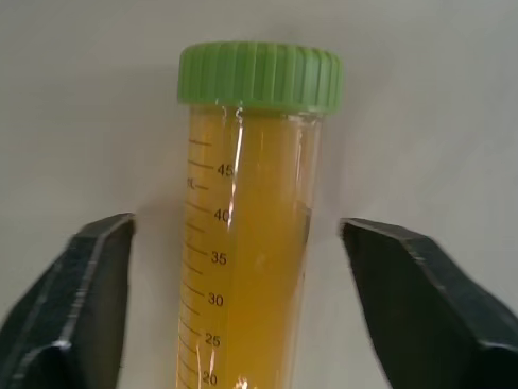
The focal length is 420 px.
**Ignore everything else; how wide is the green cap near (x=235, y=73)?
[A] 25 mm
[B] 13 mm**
[B]

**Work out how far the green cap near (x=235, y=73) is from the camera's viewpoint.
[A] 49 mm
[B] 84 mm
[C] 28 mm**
[B]

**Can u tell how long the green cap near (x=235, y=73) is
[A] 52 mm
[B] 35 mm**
[B]

